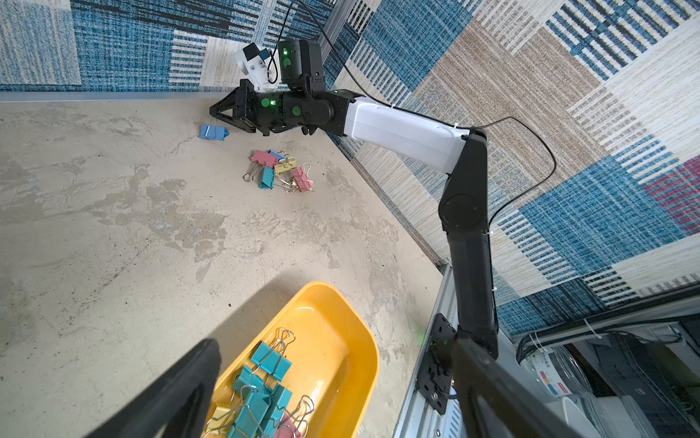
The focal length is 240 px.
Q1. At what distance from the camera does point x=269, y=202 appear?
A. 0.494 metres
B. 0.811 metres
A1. A.

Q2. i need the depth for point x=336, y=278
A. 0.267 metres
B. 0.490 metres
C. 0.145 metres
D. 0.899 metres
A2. B.

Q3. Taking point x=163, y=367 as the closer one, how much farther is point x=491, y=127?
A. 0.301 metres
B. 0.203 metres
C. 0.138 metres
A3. A.

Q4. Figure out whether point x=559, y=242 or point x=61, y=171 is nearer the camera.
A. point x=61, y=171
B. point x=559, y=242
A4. A.

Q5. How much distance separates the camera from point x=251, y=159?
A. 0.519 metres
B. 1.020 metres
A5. A.

